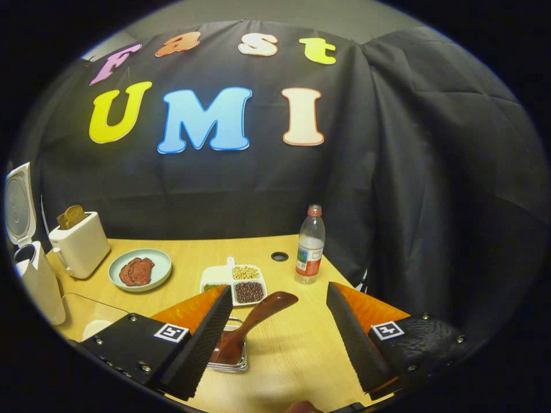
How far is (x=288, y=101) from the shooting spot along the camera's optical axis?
62.0 centimetres

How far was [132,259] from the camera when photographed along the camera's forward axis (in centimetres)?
42.8

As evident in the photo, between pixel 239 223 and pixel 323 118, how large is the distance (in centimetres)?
60.0

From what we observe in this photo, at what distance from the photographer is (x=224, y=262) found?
1.687ft

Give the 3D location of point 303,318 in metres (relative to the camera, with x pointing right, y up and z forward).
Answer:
(0.057, -0.260, 0.309)

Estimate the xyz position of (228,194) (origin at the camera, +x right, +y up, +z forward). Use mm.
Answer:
(-178, 53, 674)

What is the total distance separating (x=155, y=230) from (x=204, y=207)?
256 millimetres

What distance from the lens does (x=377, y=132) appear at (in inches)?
24.69

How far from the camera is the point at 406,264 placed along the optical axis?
0.484 meters

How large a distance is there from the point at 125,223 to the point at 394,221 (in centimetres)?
108.1

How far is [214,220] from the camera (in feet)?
2.261

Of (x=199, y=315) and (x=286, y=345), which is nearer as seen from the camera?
(x=199, y=315)

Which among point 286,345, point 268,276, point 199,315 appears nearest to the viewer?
point 199,315

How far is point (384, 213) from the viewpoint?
23.72 inches

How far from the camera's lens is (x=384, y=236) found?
60.2 centimetres

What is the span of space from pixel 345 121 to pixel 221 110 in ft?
1.646

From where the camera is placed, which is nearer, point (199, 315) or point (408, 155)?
point (199, 315)
